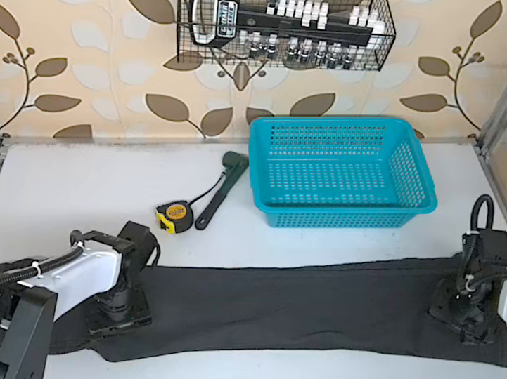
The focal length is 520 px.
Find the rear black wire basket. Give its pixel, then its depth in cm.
(246, 5), 85.8 cm
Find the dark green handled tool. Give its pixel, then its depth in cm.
(234, 163), 116.7 cm
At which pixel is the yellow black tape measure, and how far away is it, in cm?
(174, 217), 105.8 cm
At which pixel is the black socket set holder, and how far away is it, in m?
(271, 28), 0.872 m
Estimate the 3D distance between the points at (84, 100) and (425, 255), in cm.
80.5
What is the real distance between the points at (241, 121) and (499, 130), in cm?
59.9
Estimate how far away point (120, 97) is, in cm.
117.0
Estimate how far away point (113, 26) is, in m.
1.032
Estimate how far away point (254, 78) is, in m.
1.133
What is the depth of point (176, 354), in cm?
89.4
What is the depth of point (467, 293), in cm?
69.4
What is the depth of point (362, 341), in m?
0.879
